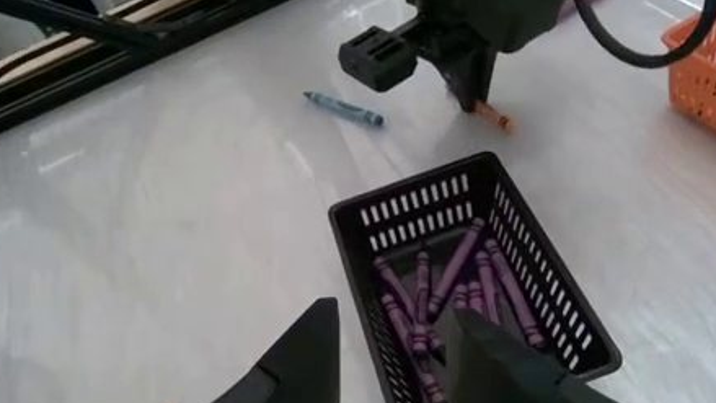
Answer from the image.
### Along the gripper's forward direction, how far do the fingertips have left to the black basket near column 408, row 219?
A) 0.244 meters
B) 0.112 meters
A) 0.244 meters

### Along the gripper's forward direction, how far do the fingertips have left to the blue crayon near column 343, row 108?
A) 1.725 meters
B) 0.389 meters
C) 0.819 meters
B) 0.389 meters

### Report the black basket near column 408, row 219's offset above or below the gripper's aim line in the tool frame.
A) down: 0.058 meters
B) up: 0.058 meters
A) down: 0.058 meters

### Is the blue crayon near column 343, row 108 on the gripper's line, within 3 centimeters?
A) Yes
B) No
A) Yes

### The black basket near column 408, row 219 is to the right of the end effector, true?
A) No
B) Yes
B) Yes

